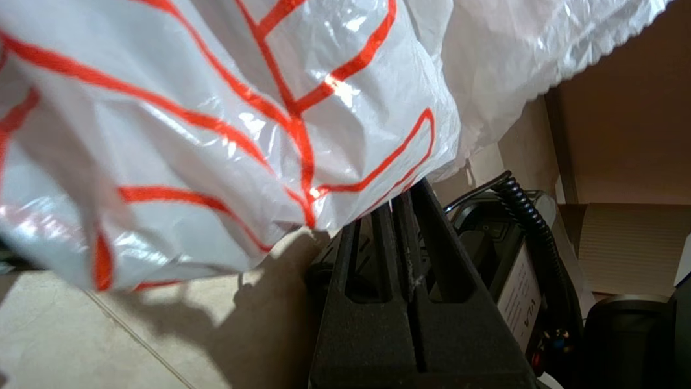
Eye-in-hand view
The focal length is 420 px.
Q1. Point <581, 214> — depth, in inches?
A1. Around 45.5 inches.

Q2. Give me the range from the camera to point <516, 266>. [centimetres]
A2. Around 35.9 centimetres.

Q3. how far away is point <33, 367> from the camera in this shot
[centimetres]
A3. Around 31.8 centimetres.

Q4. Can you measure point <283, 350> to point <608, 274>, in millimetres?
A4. Around 906 millimetres.

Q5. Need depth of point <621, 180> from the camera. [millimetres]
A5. Around 1121 millimetres.

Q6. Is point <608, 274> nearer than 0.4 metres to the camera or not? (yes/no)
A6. No.

